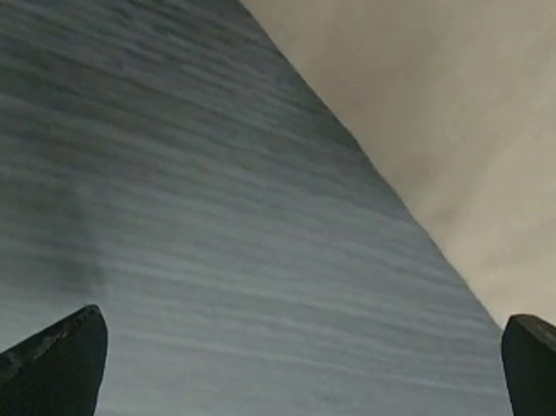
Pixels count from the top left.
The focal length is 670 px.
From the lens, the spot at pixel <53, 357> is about 11.9 cm away.
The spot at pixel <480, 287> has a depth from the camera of 19.0 cm.
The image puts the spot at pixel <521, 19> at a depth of 15.0 cm.
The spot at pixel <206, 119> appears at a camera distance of 14.4 cm.
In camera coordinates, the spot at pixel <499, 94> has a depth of 15.9 cm.
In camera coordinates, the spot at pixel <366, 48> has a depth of 14.4 cm.
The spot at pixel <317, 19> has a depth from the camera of 13.9 cm.
